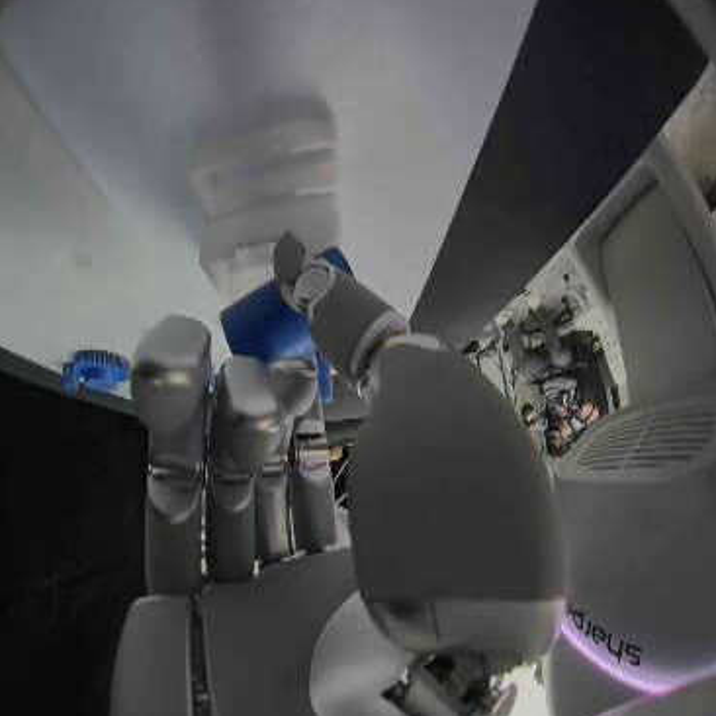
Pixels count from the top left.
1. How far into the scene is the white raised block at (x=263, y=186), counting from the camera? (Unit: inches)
3.6
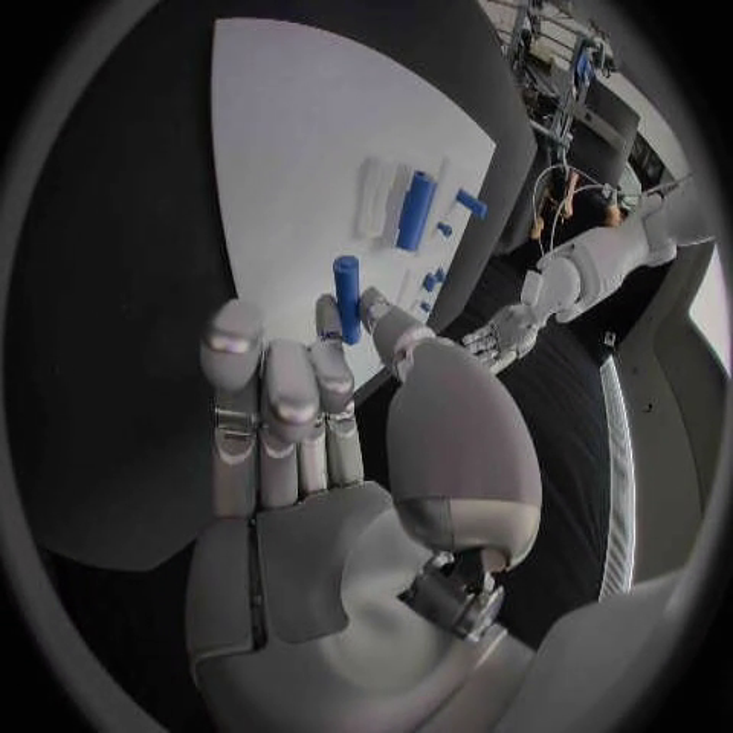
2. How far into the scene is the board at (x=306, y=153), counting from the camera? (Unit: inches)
3.9
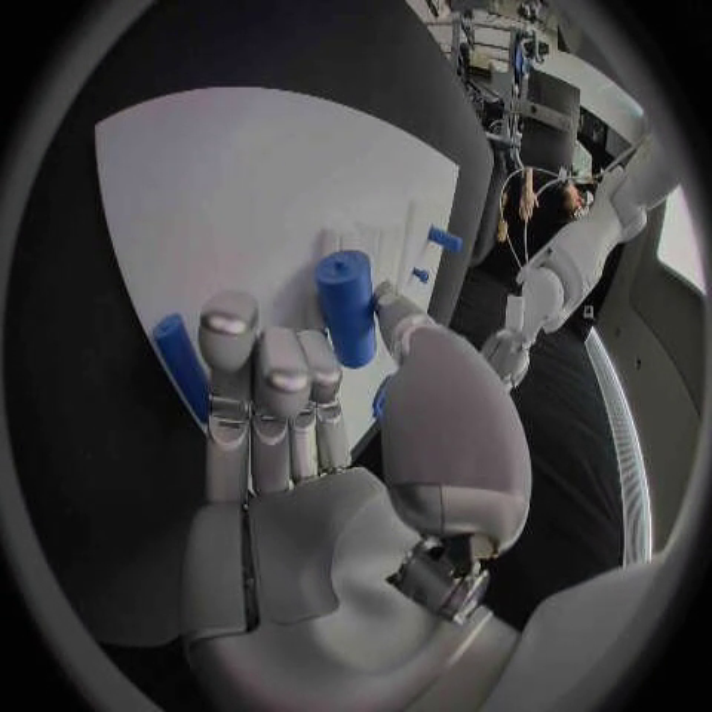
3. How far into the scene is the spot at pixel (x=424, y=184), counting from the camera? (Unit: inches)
7.0
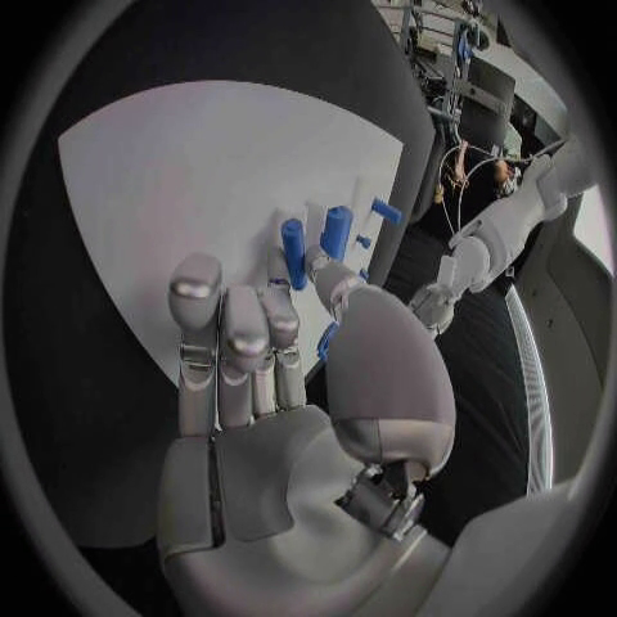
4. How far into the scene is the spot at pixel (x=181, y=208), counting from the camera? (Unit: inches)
2.7
